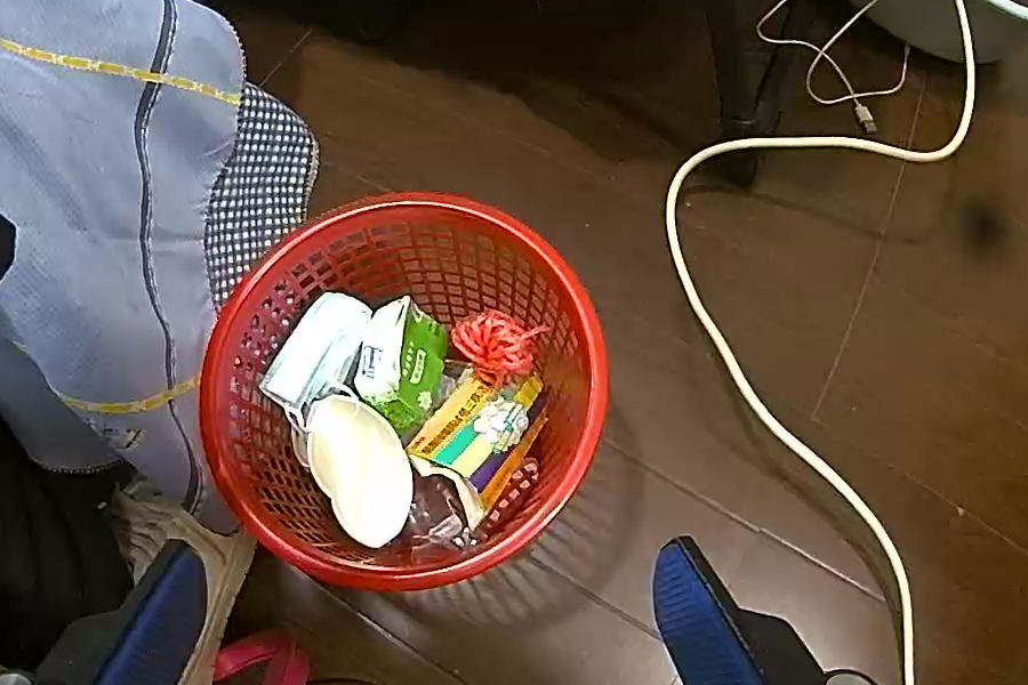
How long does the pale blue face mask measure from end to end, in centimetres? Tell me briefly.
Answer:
About 7.7 cm.
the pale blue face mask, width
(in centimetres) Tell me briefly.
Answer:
About 4.2 cm, judging by the image.
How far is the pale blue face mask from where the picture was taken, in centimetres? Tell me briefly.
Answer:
Close to 39.6 cm.
